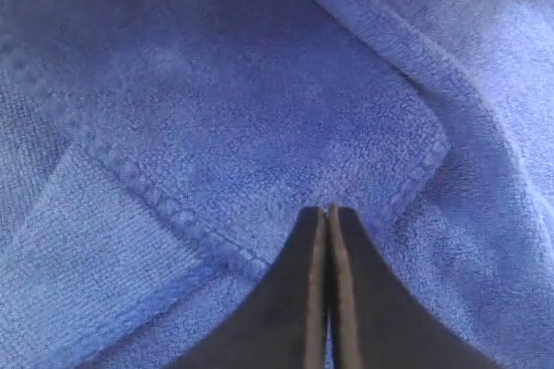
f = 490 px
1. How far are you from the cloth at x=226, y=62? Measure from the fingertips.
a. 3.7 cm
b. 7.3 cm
b
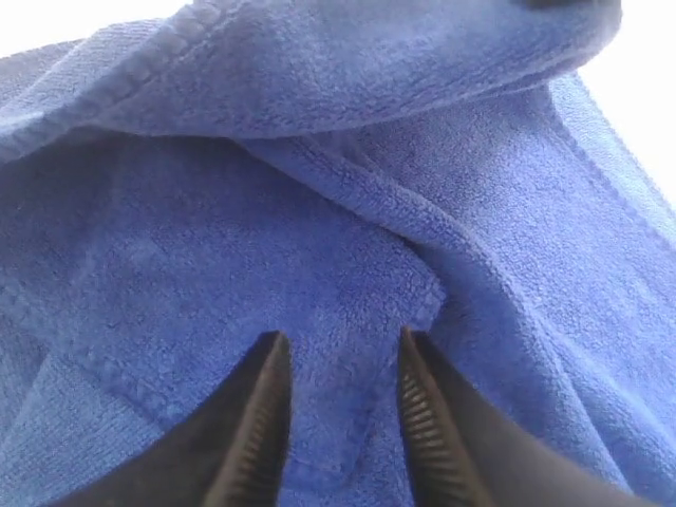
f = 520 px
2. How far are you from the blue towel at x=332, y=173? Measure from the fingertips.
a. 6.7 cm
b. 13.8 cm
a
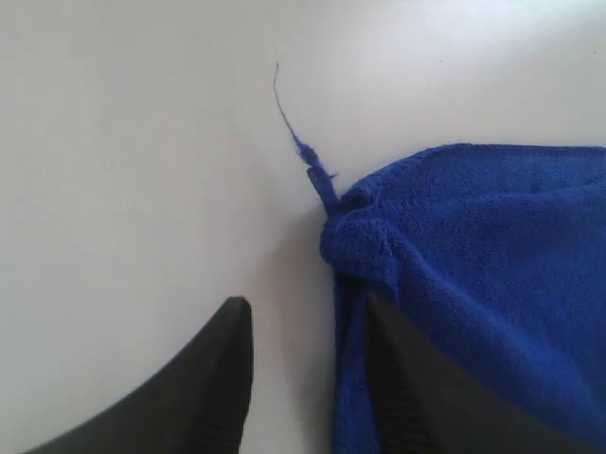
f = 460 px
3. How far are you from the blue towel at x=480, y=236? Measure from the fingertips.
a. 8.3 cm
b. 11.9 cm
b
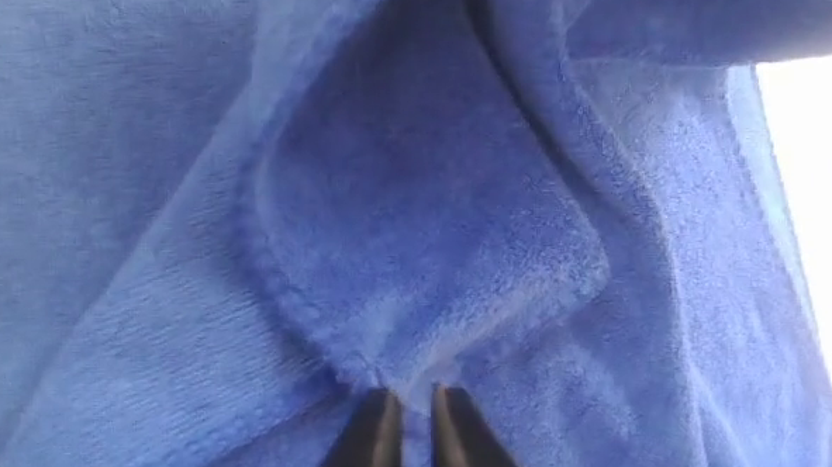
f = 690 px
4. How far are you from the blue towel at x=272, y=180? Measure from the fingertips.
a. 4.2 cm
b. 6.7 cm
b
